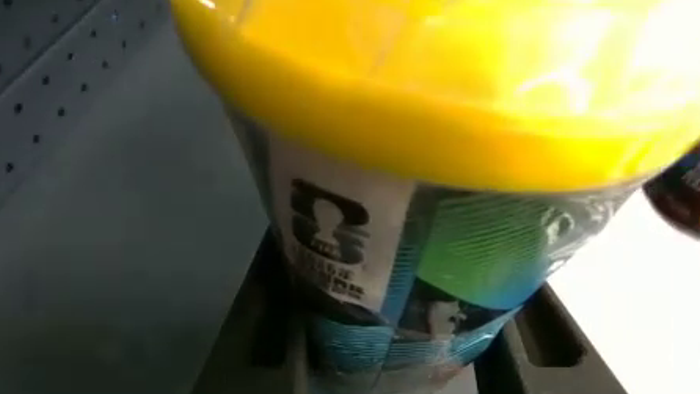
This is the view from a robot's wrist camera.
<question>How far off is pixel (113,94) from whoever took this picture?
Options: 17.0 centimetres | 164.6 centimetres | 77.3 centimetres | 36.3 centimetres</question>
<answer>36.3 centimetres</answer>
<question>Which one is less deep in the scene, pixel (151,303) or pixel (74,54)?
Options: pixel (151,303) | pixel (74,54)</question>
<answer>pixel (151,303)</answer>
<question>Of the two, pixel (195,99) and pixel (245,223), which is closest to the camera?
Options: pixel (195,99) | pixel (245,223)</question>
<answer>pixel (245,223)</answer>
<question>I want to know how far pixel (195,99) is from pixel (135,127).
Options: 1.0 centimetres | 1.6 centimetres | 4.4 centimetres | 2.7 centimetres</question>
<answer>4.4 centimetres</answer>
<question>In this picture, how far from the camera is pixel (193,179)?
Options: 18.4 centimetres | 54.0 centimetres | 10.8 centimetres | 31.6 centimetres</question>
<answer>31.6 centimetres</answer>
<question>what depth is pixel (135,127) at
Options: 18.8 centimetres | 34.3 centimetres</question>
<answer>34.3 centimetres</answer>
